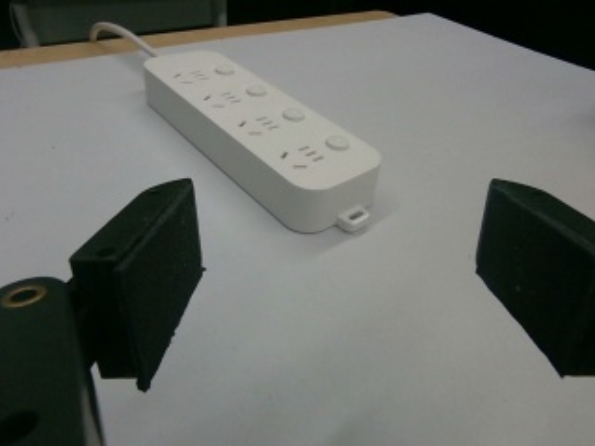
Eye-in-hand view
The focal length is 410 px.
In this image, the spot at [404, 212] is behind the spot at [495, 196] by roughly 15.7 cm.
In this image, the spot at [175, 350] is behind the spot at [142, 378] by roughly 9.2 cm.
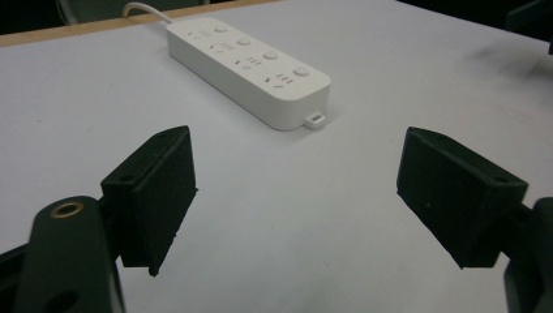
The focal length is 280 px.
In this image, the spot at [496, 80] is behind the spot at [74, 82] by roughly 7.9 cm.
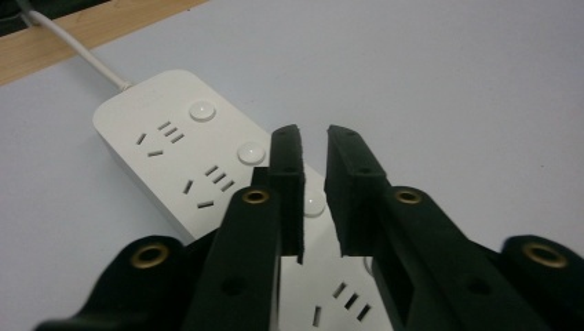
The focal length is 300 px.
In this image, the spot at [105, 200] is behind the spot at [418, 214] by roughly 10.6 cm.
